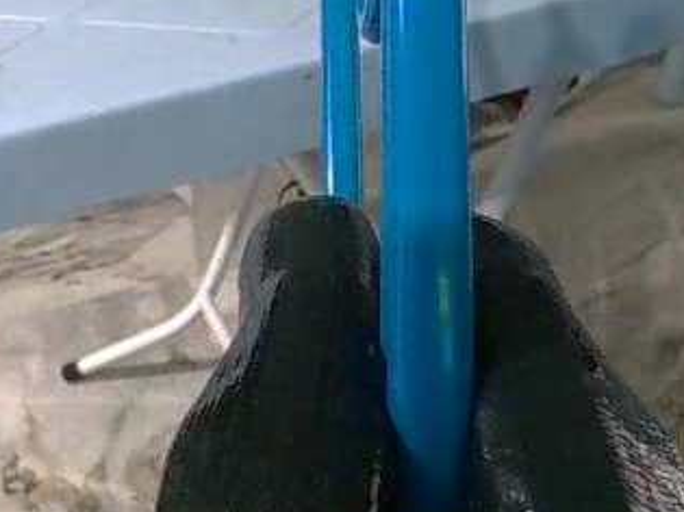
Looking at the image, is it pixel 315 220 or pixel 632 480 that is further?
pixel 315 220

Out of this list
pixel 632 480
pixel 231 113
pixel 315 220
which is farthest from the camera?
pixel 231 113

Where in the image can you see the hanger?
(420, 105)

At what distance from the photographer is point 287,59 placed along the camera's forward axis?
13.66 inches

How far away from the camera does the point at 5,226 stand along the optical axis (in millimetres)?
328

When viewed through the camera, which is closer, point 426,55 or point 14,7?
point 426,55

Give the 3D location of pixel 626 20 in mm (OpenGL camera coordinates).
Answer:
(130, 108, -398)

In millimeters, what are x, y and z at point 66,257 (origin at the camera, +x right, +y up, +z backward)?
(-446, 0, -1425)

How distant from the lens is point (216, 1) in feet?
1.340

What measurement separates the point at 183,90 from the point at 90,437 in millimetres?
881

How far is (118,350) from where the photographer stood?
47.04 inches

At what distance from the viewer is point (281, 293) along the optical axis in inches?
2.89

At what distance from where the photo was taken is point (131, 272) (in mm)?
1388

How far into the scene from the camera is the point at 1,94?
13.30 inches

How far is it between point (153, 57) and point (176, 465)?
318mm

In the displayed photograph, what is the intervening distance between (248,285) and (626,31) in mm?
363

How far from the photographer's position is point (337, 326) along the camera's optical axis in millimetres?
69
